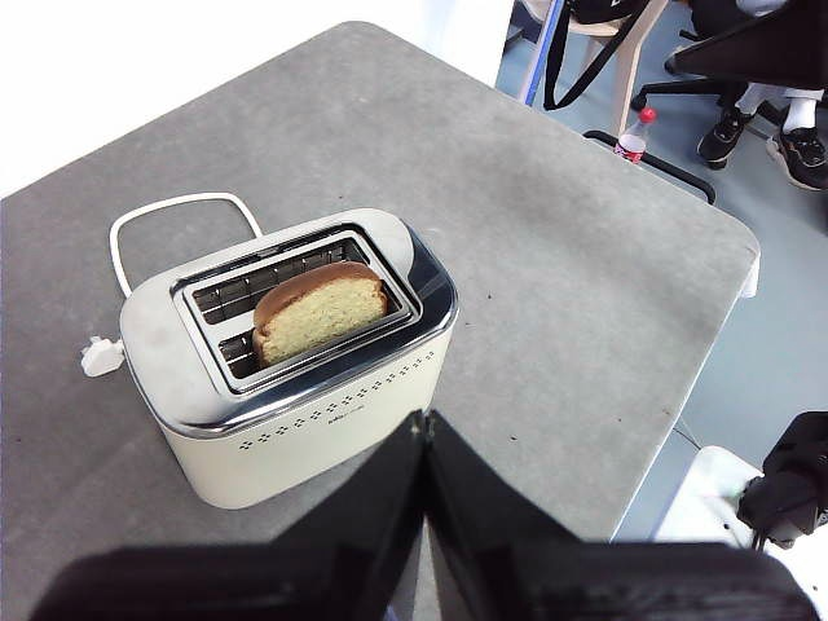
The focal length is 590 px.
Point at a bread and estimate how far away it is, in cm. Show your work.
Location: (334, 298)
Endpoints: (252, 333), (380, 279)
Size in the image = √((380 − 252)² + (333 − 279)²) = 139 px
True size ≈ 10.1 cm
Distance = focal length × true size ÷ size in the image = 590 × 10.1 ÷ 139 = 42.9 cm
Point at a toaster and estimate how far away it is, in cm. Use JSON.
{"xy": [249, 430], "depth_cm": 40.3}
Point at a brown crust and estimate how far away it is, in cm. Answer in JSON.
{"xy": [300, 285], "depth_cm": 41.8}
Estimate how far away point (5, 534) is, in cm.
49.6
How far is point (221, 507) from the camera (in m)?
0.533
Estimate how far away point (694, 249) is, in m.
0.819
